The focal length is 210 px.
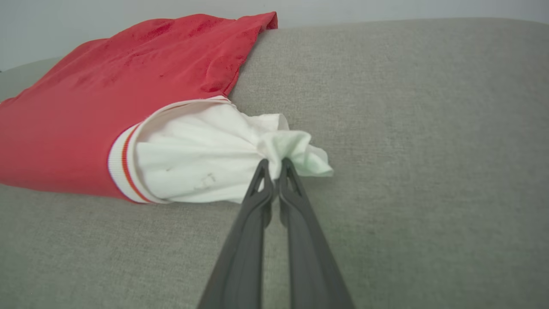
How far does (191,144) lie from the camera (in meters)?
0.131

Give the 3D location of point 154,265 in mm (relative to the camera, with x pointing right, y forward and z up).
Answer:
(-80, 137, -76)

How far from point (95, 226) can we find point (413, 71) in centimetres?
30.9

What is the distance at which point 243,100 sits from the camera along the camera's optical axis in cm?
20.3

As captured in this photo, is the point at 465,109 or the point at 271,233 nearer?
the point at 271,233

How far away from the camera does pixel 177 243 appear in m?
0.142

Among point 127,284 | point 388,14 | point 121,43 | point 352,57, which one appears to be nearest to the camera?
point 127,284

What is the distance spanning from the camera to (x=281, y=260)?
0.418 feet

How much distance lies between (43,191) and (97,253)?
0.329ft

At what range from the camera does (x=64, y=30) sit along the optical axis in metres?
0.499

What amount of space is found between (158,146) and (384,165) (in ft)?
0.510

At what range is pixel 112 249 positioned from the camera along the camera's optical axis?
0.147 metres

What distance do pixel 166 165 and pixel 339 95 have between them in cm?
15.3

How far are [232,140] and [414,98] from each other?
16.3 cm

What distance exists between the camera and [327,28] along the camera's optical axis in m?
0.266

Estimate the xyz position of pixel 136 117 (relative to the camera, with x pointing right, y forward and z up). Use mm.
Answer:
(-130, 195, 33)

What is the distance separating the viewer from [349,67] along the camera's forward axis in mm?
211

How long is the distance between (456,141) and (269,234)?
15.6 cm

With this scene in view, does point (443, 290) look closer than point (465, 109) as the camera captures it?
Yes

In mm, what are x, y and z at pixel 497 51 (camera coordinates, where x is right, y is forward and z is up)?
(237, 206, 107)

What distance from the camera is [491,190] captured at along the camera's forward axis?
13.4cm

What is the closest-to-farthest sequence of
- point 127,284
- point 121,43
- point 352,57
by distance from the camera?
point 127,284 < point 352,57 < point 121,43
